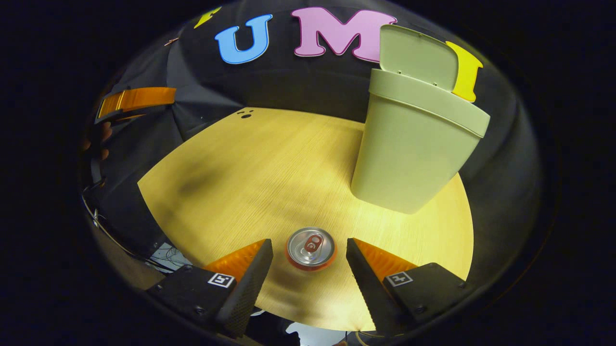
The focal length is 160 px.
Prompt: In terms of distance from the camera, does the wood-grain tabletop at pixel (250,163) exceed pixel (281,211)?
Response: yes

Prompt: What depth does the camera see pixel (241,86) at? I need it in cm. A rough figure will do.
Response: ~61 cm

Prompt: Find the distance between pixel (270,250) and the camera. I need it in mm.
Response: ~136 mm

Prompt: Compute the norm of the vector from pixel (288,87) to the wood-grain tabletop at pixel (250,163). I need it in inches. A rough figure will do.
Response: ~17 in

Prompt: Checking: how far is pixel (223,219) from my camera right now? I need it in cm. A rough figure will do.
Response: ~27 cm

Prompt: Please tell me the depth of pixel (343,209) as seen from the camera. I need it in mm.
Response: ~289 mm

